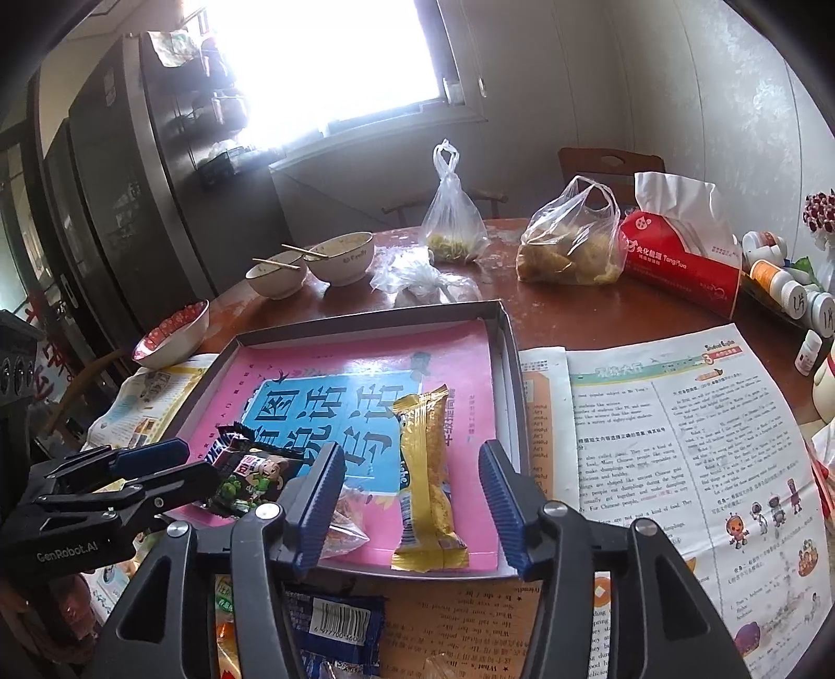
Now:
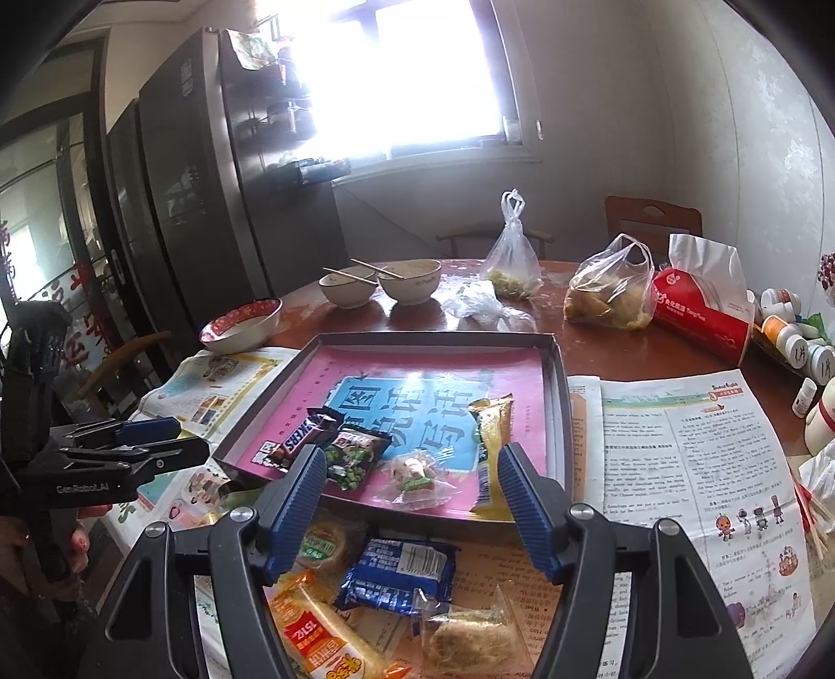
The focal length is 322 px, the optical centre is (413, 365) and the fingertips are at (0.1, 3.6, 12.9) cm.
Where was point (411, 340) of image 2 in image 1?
[334, 327]
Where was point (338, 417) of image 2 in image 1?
[249, 434]
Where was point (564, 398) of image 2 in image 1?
[517, 381]
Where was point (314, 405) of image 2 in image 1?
[229, 420]
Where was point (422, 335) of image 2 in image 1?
[346, 320]
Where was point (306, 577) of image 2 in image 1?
[224, 631]
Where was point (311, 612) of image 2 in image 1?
[230, 672]
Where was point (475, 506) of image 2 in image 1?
[400, 548]
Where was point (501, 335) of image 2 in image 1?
[436, 308]
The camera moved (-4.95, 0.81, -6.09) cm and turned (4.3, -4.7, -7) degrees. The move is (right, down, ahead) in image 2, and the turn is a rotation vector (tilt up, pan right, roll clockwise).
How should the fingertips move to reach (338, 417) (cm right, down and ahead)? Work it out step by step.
Same point in image 1: (249, 434)
Lens distortion: too large to triangulate
Depth ≈ 29.9 cm
Right of the camera ≈ -7.2 cm
Down from the camera ≈ 5.0 cm
From the fingertips = (right, down, depth) - fingertips = (-7.2, 5.0, 29.9) - (0.1, 3.6, 12.9) = (-7.3, 1.4, 17.0) cm
If I closed now, would that point be between the fingertips? no
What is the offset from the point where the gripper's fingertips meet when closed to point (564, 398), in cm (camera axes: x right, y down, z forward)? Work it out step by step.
Same point in image 1: (517, 381)
Lens distortion: too large to triangulate
Depth ≈ 25.5 cm
Right of the camera ≈ 13.1 cm
Down from the camera ≈ 2.9 cm
From the fingertips = (right, down, depth) - fingertips = (13.1, 2.9, 25.5) - (0.1, 3.6, 12.9) = (13.0, -0.7, 12.6) cm
If I closed now, would that point be between the fingertips? no
